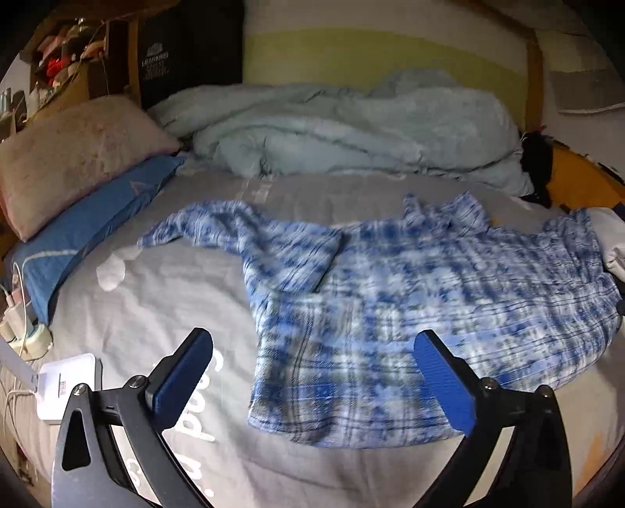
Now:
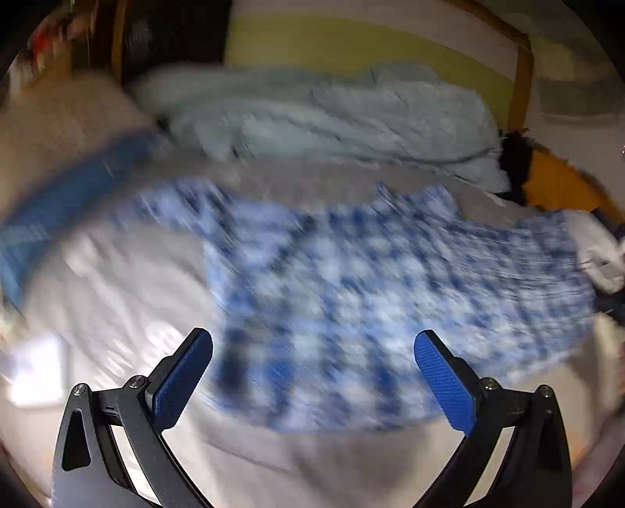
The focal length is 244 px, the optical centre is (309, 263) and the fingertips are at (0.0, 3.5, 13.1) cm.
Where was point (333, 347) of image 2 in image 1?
[373, 363]
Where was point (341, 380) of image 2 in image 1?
[382, 395]
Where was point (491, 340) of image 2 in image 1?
[525, 349]
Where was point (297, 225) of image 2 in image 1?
[331, 241]
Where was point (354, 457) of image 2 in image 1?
[394, 468]
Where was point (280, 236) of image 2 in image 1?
[315, 252]
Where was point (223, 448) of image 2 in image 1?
[264, 465]
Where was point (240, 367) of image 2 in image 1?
[281, 385]
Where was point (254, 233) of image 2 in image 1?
[288, 250]
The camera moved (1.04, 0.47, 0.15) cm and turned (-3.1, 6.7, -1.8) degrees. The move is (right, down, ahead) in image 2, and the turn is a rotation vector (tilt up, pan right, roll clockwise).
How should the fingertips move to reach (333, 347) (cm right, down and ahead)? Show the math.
In image 1: (373, 363)
Lens distortion: small
With the camera's turn undone = (373, 363) rotated by (3.1, -6.7, 1.8) degrees = (340, 347)
Shift in x = 340 − 333 = 7 px, too small to triangulate
Estimated depth ≈ 22.4 cm
Right of the camera ≈ 2.3 cm
Down from the camera ≈ 8.1 cm
Offset = (right, down, depth) − fingertips = (2.3, 8.1, 22.4) − (0.0, 3.5, 13.1) = (2.3, 4.6, 9.3) cm
Would the fingertips close on that exact spot? no
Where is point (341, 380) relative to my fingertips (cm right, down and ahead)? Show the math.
In image 1: (382, 395)
Lens distortion: too large to triangulate
Estimated depth ≈ 19.5 cm
Right of the camera ≈ 2.8 cm
Down from the camera ≈ 10.3 cm
Offset = (right, down, depth) − fingertips = (2.8, 10.3, 19.5) − (0.0, 3.5, 13.1) = (2.8, 6.8, 6.4) cm
Would the fingertips close on that exact spot? no
